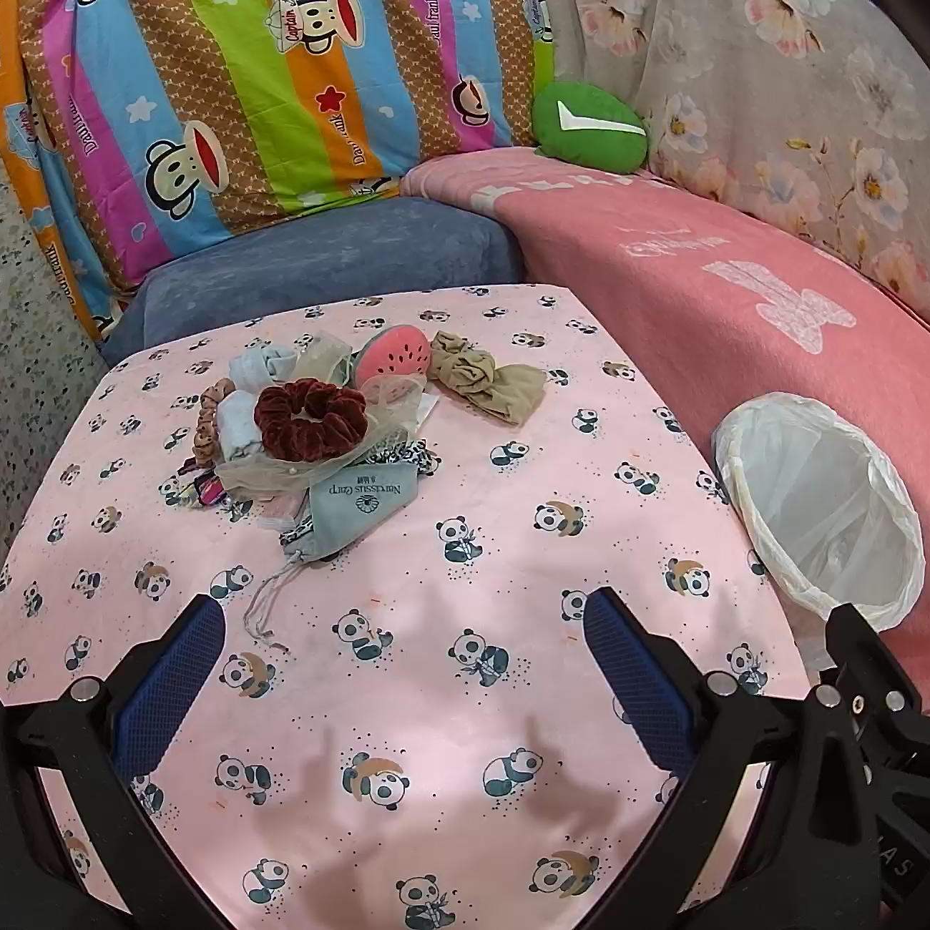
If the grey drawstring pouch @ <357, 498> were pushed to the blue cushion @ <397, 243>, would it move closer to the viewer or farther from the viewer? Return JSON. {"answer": "farther"}
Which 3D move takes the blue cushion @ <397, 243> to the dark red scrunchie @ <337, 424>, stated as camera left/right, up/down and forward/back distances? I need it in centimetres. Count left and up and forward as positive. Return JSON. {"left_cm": 3.8, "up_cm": -38.1, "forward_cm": -44.3}
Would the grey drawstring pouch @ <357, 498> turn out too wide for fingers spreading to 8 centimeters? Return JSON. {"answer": false}
